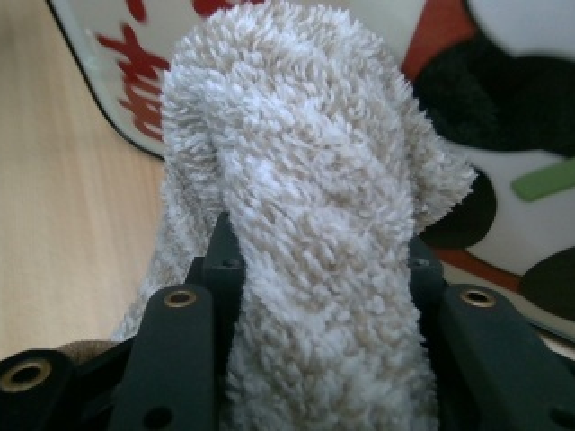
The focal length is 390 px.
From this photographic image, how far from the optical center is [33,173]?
226mm

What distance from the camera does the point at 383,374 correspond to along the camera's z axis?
6.6 centimetres

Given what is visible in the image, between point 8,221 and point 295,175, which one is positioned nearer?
point 295,175

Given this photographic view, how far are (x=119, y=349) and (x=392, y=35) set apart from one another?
0.288 feet

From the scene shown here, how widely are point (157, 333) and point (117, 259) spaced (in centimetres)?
14.4

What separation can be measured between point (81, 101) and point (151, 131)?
0.280ft

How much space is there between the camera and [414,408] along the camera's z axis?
6.6 centimetres

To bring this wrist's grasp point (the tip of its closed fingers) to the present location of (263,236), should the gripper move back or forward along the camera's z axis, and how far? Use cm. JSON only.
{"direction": "back", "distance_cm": 3.8}

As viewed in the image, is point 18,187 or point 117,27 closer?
point 117,27

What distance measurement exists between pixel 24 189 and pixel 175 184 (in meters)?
0.158

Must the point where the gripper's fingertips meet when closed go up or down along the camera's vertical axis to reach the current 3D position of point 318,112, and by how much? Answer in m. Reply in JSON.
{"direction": "up", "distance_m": 0.028}

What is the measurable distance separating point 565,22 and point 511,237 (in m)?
0.066

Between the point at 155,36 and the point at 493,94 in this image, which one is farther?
the point at 155,36

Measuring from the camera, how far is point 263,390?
0.067 metres

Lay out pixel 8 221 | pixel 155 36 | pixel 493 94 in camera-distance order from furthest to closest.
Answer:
1. pixel 8 221
2. pixel 155 36
3. pixel 493 94

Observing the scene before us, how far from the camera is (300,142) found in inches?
3.12

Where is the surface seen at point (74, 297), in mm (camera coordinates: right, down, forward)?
(-105, 40, 188)

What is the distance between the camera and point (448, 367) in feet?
0.225

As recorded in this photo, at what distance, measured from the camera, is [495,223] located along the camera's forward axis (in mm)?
121

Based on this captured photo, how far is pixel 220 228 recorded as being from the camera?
0.089 m

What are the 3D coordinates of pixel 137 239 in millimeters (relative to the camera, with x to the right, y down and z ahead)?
(-75, 12, 193)

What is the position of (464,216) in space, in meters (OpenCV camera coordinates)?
(0.055, 0.000, 0.123)

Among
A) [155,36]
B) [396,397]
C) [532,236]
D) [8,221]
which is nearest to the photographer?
[396,397]

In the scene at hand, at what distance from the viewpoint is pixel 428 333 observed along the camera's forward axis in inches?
3.09

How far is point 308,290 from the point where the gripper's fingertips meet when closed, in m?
0.043

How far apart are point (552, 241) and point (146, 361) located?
11.4 cm

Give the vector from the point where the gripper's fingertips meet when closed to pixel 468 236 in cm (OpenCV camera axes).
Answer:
(5.4, 0.0, 1.7)
